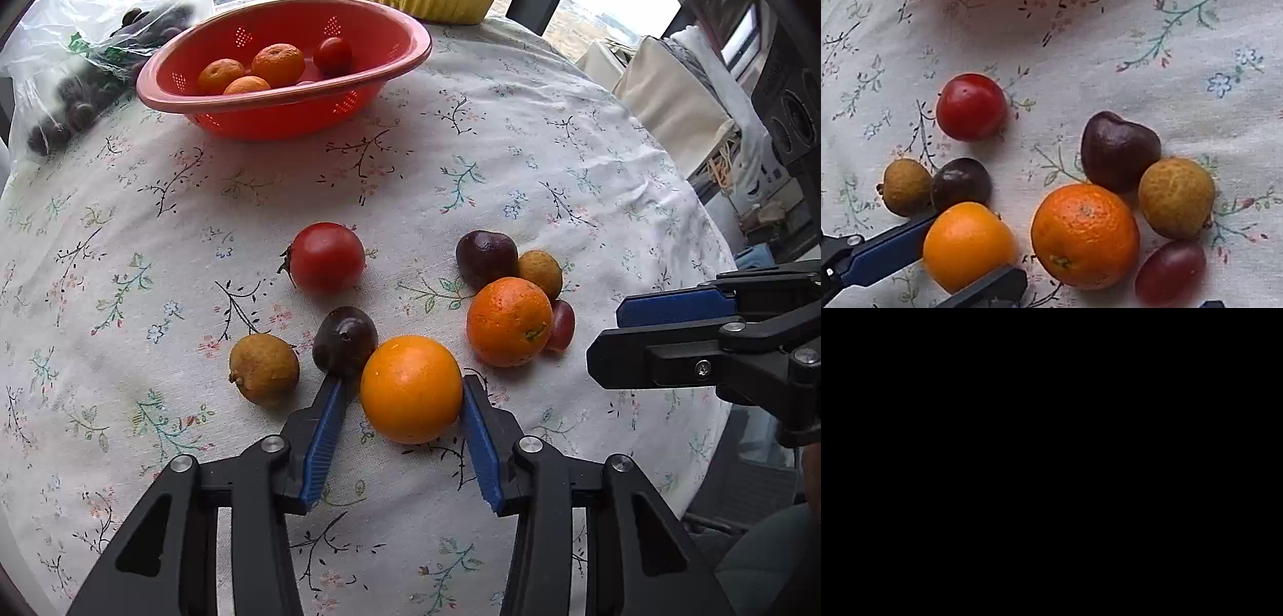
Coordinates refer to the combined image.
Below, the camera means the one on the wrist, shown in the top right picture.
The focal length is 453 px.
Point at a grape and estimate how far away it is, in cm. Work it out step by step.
Location: (1168, 271)
Opposite edges: (1145, 306), (1197, 242)
Span in the image = √((1197 − 1145)² + (306 − 242)²) = 82 px
Physical span ≈ 2.9 cm
Depth = focal length × physical span / span in the image = 453 × 2.9 / 82 = 16.0 cm
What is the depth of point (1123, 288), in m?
0.17
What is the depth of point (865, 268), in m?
0.17
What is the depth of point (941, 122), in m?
0.19
